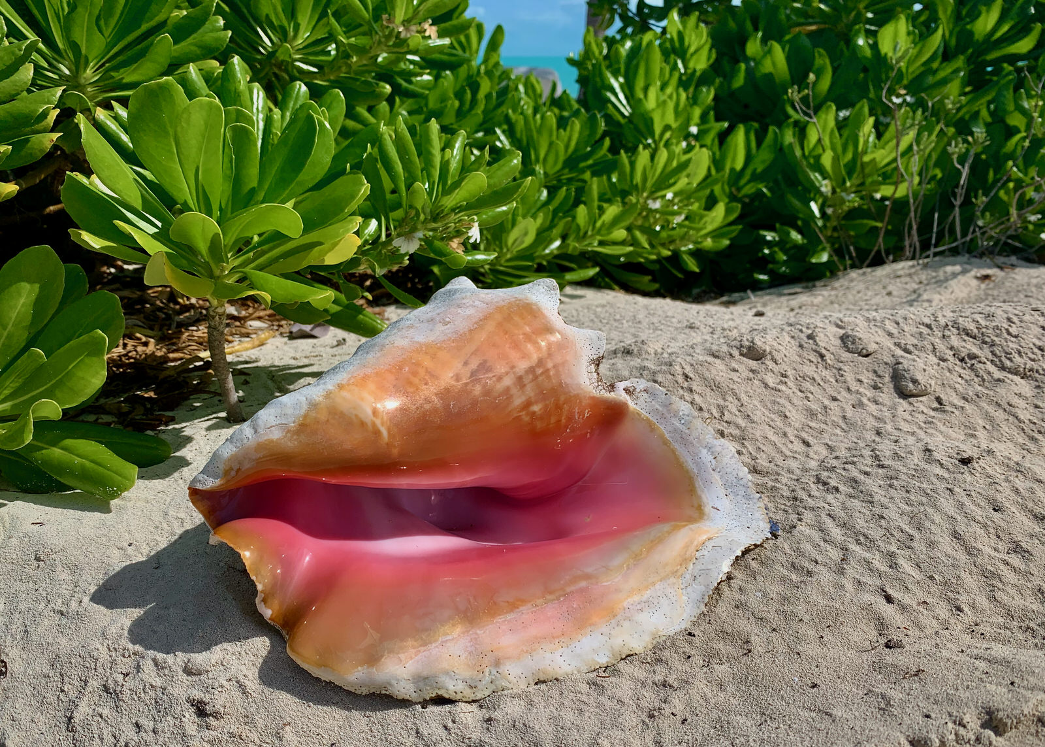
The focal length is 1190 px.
How far off is the green leaf at 113,440 from the plant trunk at 222,360?
[A] 0.10 metres
[B] 0.06 metres
[B] 0.06 metres

In this picture, how far from the camera is the green leaf at 113,440?
[A] 0.51 metres
[B] 0.14 metres
[C] 0.33 metres
[D] 0.22 metres
[A] 0.51 metres

dist the glossy green leaf at 80,463 to the point at 686,442?
[A] 0.08 metres
[B] 0.14 metres
[C] 0.25 metres
[C] 0.25 metres

Is the distance from the camera to the plant trunk at 222,360 smaller than the distance from the camera to the point at 209,566?
[A] Yes
[B] No
[B] No

The point at 567,461 and the point at 209,566: distance?
[A] 0.24 metres
[B] 0.15 metres
[B] 0.15 metres

Say the depth of the glossy green leaf at 80,463.
[A] 0.49 metres
[B] 0.72 metres
[A] 0.49 metres

Please tell me the depth of the point at 567,461 as seen from the camera.
[A] 0.50 metres
[B] 0.32 metres
[A] 0.50 metres

